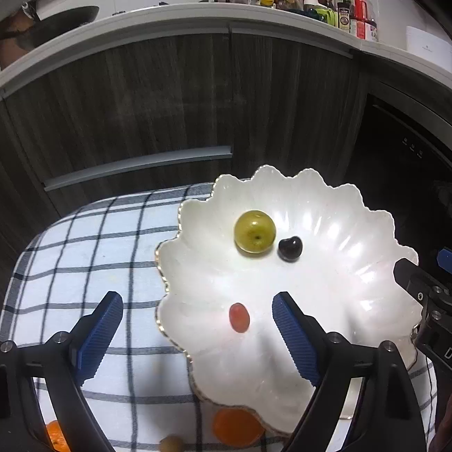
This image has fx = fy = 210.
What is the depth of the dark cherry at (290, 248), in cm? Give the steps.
True size ≈ 2.8 cm
Endpoints: (290, 237), (290, 262)
Size in pixels = 262 − 237 = 25 px
Depth = focal length × true size ÷ size in pixels = 210 × 2.8 ÷ 25 = 23.5 cm
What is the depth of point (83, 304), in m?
0.223
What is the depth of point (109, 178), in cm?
56.3
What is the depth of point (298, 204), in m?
0.259
